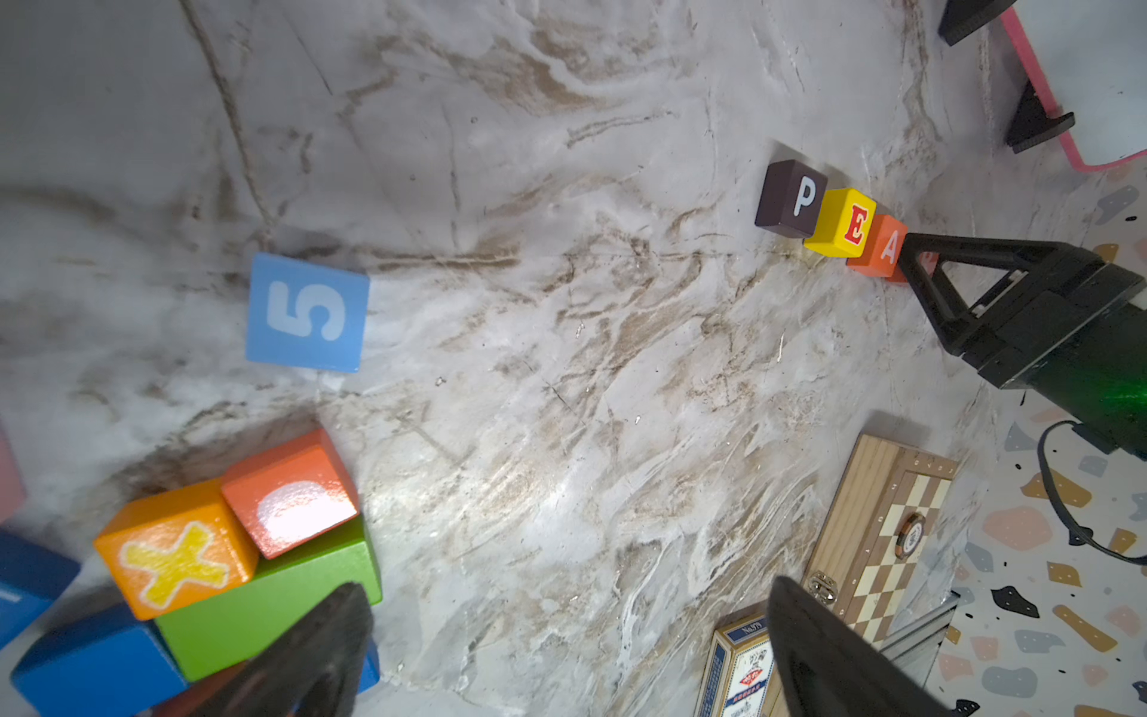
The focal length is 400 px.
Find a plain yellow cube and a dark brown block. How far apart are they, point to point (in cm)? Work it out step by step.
Plain yellow cube: at (838, 237), depth ≈ 22.0 cm
Dark brown block: at (786, 213), depth ≈ 20.3 cm
Offset across the image ≈ 3.8 cm
Depth offset = 22.0 - 20.3 = 1.7 cm
Straight-line distance = √(offset across the image² + depth offset²) = √(3.8² + 1.7²) = 4.2 cm
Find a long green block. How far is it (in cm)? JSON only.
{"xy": [221, 631], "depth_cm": 13.0}
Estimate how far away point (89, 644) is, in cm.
11.6
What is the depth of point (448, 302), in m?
0.15
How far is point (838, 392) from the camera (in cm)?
29.3
